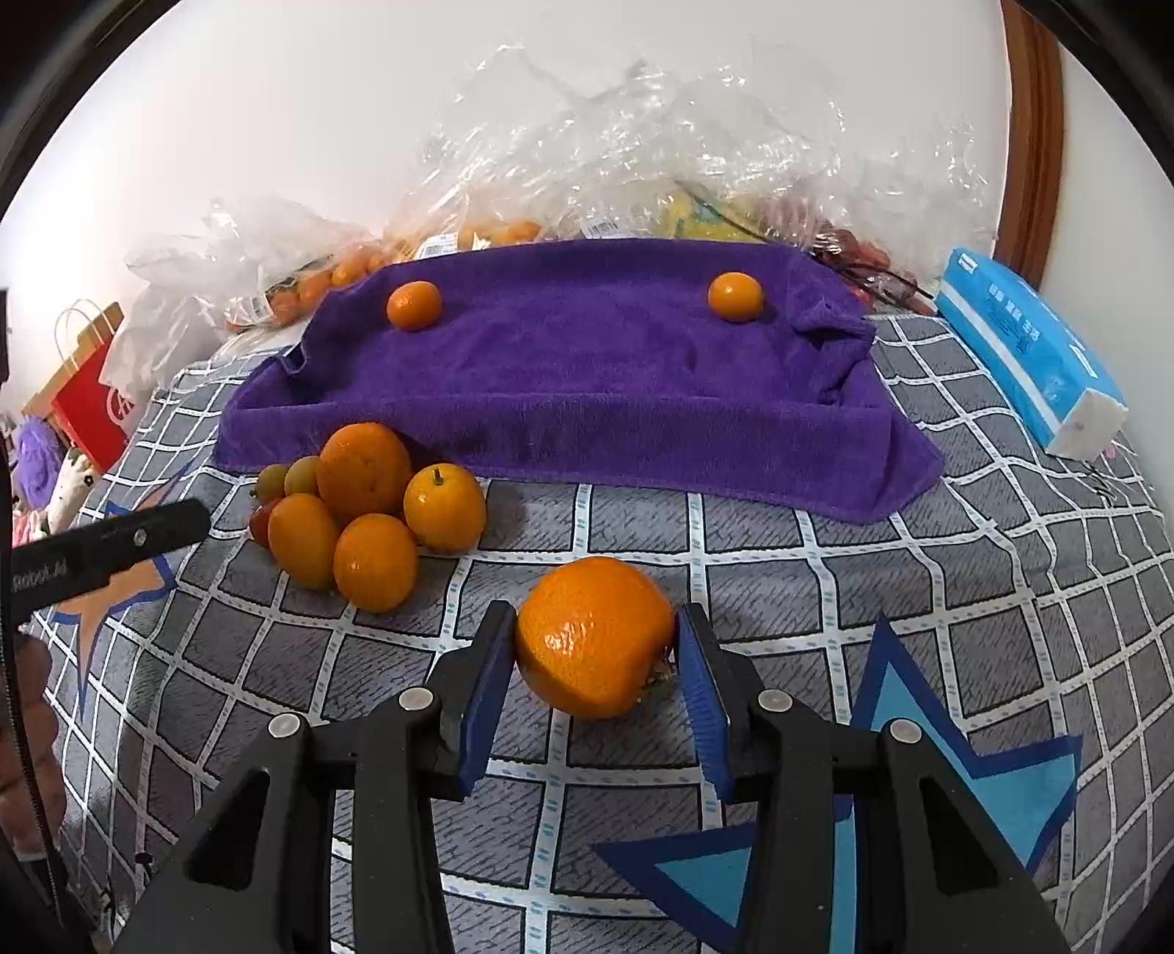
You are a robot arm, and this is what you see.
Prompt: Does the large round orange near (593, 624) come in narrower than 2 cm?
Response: No.

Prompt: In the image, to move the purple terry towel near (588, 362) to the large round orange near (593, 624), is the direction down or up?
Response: down

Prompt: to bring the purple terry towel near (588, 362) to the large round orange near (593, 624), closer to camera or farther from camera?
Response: closer

